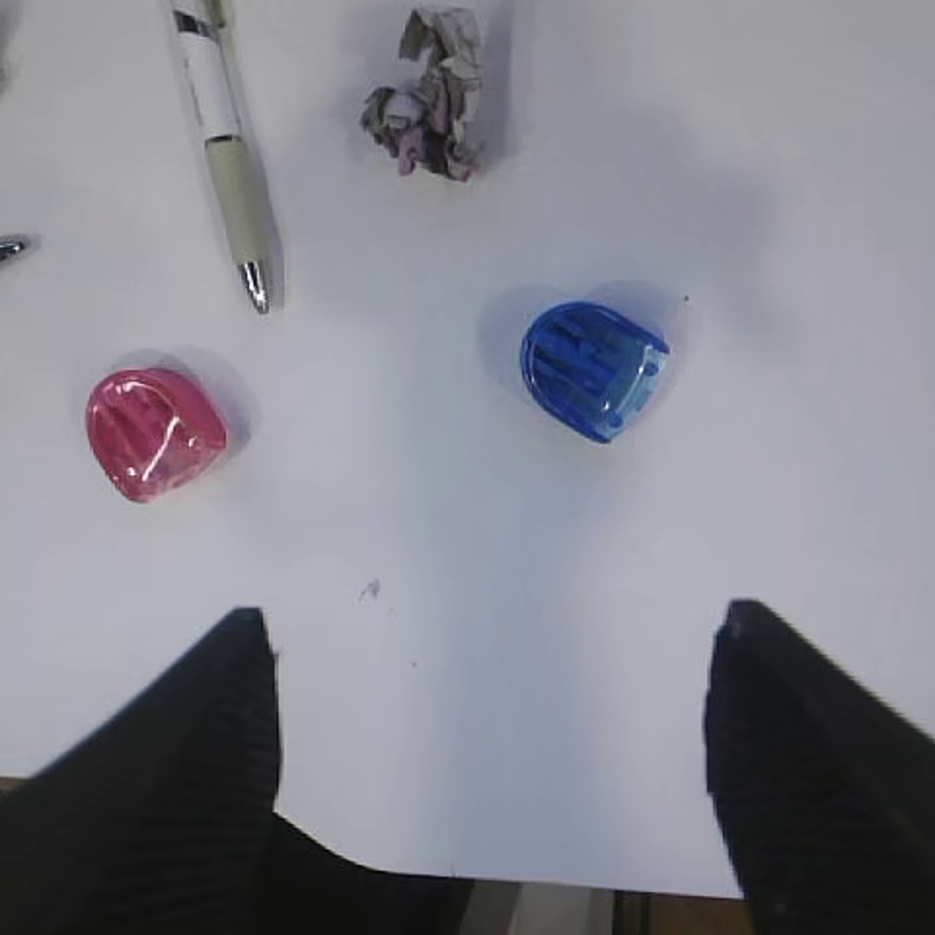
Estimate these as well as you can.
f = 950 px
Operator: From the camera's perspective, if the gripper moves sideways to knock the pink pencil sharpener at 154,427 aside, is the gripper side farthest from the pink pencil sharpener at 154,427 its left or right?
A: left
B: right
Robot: B
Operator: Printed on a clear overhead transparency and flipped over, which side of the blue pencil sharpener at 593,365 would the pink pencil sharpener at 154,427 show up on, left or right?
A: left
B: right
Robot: B
